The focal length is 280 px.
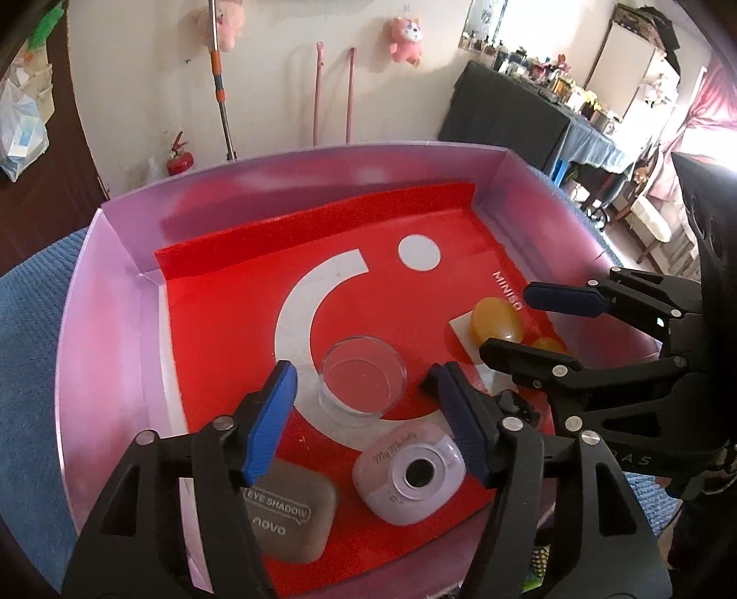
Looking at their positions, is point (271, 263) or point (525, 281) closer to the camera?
point (271, 263)

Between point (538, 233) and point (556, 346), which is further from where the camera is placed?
point (538, 233)

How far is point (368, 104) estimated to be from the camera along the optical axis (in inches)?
44.05

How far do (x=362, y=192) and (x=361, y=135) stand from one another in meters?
1.286

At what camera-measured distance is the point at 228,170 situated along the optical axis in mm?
138

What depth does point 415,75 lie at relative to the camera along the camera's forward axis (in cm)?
104.7

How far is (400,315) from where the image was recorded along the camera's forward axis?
17.8 cm

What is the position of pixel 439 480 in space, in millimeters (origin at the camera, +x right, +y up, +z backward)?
(33, -83, -104)

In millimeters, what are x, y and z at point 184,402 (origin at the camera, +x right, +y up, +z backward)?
(-100, -60, -126)

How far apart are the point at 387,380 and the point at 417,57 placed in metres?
1.327

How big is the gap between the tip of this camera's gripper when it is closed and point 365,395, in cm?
2.6

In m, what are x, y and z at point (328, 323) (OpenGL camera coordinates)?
(-0.022, -0.017, -0.167)

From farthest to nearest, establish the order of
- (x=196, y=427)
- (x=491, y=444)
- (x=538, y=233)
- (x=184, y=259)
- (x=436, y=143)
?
(x=538, y=233), (x=436, y=143), (x=184, y=259), (x=196, y=427), (x=491, y=444)

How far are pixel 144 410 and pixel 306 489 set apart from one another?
4.04 inches

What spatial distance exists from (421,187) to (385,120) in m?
1.289

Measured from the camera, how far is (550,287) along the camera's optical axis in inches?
5.93

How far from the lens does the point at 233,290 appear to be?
0.166 m

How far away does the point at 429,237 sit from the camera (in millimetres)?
214

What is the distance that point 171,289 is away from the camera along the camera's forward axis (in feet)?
0.514

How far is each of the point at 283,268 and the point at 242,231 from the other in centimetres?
3.7

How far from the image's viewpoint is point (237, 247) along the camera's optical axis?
0.550 feet

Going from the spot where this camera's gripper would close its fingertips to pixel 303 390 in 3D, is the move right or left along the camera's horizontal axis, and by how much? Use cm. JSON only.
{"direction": "left", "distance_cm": 3.3}

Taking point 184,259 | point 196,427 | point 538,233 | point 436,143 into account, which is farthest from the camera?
point 538,233

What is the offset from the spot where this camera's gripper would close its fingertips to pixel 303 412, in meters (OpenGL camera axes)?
(-0.032, -0.027, -0.007)

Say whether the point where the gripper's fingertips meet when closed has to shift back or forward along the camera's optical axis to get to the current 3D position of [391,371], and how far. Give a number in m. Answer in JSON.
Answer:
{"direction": "forward", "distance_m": 0.026}

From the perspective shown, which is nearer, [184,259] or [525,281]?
[184,259]

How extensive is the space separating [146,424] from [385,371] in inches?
5.68
